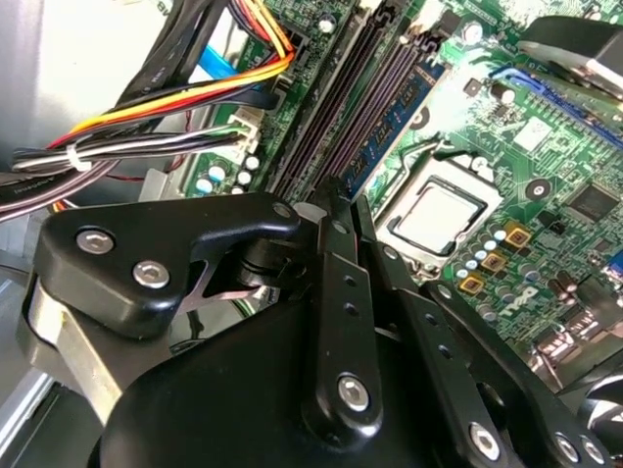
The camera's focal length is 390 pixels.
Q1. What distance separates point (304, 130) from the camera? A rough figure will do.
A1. I'd estimate 16 centimetres.

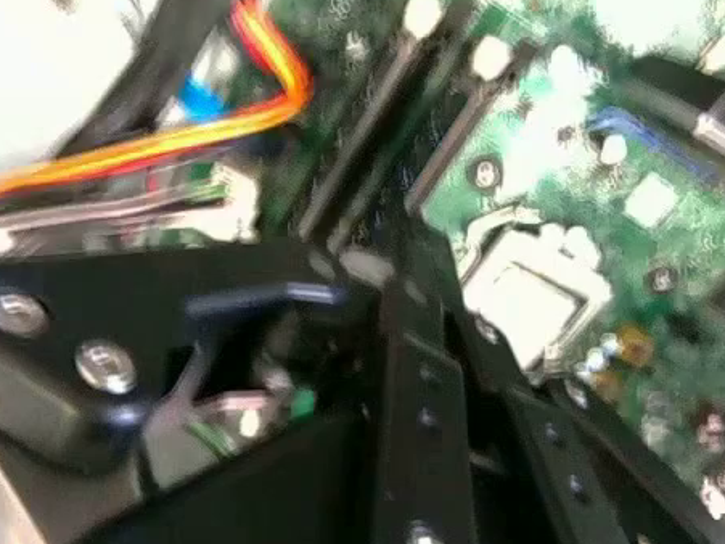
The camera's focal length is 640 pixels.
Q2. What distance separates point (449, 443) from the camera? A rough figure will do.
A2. I'd estimate 8 centimetres.

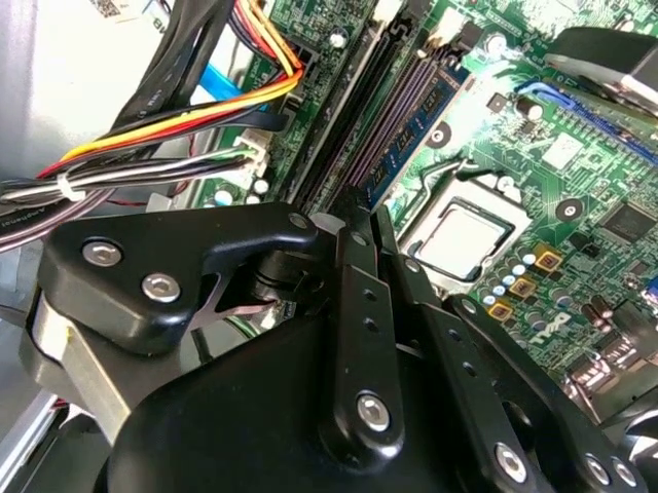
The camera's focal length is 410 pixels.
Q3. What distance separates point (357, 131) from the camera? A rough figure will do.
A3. I'd estimate 17 centimetres.

